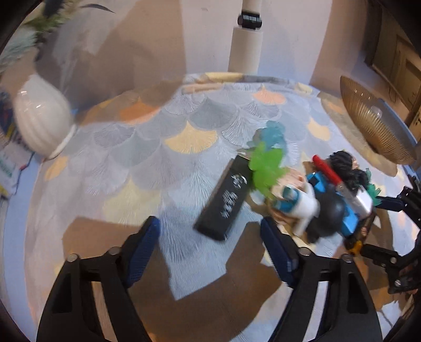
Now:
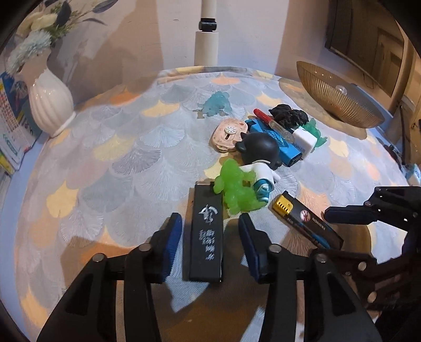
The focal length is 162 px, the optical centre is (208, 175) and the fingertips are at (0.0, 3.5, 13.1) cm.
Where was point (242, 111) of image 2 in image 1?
[296, 150]
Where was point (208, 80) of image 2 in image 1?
[248, 95]
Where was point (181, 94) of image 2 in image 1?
[217, 115]
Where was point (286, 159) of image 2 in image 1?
[344, 229]
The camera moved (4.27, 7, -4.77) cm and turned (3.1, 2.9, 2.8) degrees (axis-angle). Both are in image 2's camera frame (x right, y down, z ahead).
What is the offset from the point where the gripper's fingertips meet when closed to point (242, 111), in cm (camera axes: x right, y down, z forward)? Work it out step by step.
In image 1: (296, 150)
Lens distortion: large, but it has little effect on this depth
Corrected for the turn = (296, 150) rotated by (-3.1, -2.9, -2.8) degrees = (284, 156)
Shift in y = 156 - 111 = 45 px
Pixels from centre = 156 - 175 = -19 px
Depth = (focal length * move down - pixels from centre * move ahead) / shift = (162 * 7 - (-19) * (-4.77)) / 45 = (1134 - 90.63) / 45 = 1043.37 / 45 = 23.2 cm
Right of the camera ~ 5.2 cm
Down from the camera ~ -9.8 cm
From the fingertips = (right, down, depth) - fingertips = (5.2, -9.8, 23.2) - (0.0, 3.5, 13.1) = (5.2, -13.3, 10.1) cm
Would closing now pinch that exact spot? no
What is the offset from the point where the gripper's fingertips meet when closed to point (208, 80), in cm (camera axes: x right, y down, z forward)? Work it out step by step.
In image 1: (248, 95)
Lens distortion: too large to triangulate
Depth ~ 25.9 cm
Right of the camera ~ -0.1 cm
Down from the camera ~ -17.3 cm
From the fingertips = (right, down, depth) - fingertips = (-0.1, -17.3, 25.9) - (0.0, 3.5, 13.1) = (-0.1, -20.8, 12.8) cm
Would closing now pinch that exact spot? no
